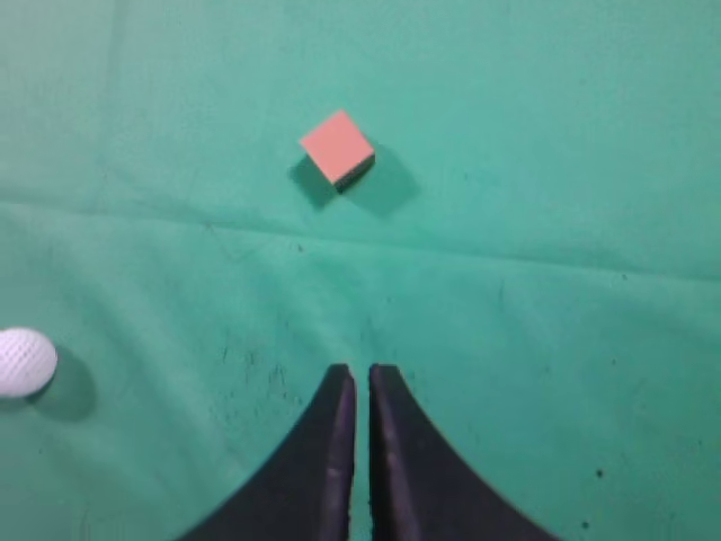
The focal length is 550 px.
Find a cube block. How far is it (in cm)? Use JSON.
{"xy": [336, 148], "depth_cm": 30.6}
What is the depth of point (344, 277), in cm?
32.8
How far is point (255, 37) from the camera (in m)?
0.349
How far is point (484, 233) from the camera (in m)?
0.326
